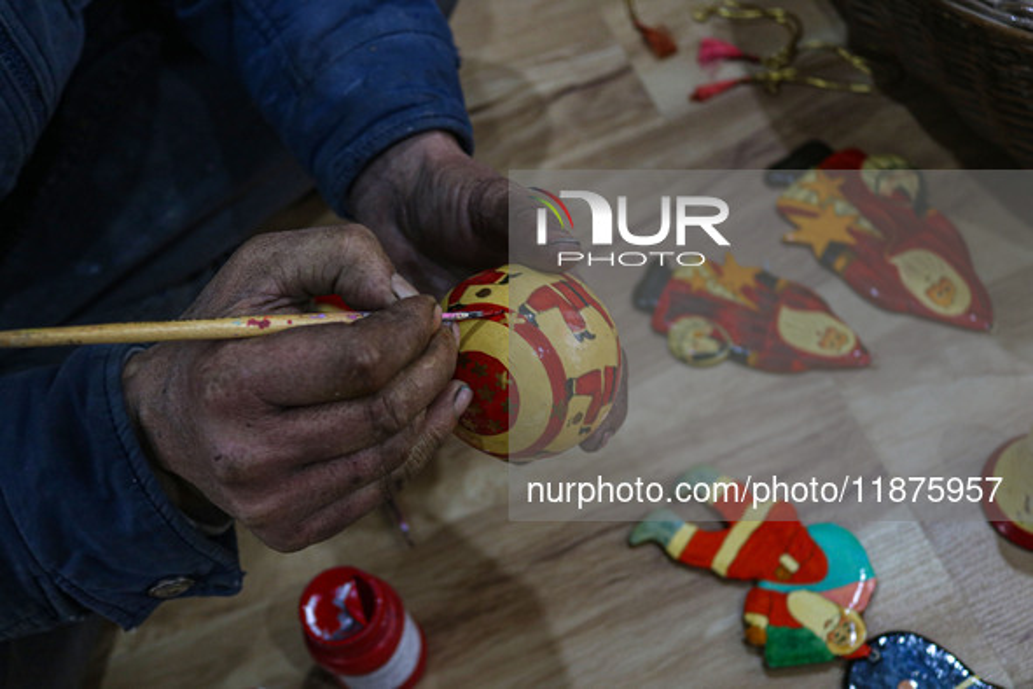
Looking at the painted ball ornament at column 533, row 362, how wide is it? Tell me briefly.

The true width of the painted ball ornament at column 533, row 362 is 6.8 cm.

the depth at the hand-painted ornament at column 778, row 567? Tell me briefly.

The hand-painted ornament at column 778, row 567 appears at a camera distance of 53.5 cm.

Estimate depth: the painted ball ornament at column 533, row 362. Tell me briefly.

The painted ball ornament at column 533, row 362 lies at roughly 44.5 cm from the camera.

